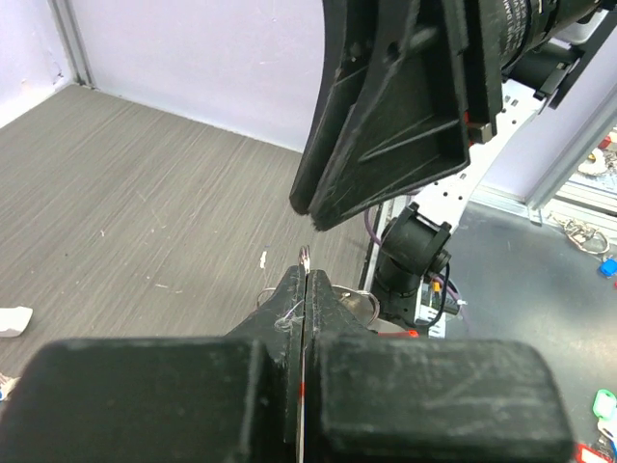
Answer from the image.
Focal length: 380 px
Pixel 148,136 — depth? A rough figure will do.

Around 29 in

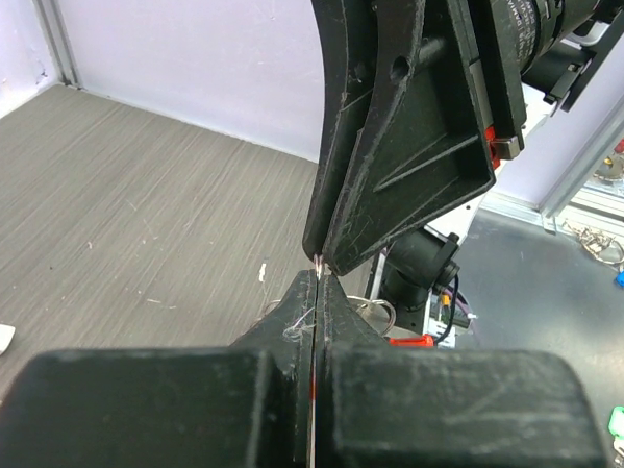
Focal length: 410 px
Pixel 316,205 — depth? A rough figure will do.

Around 7 in

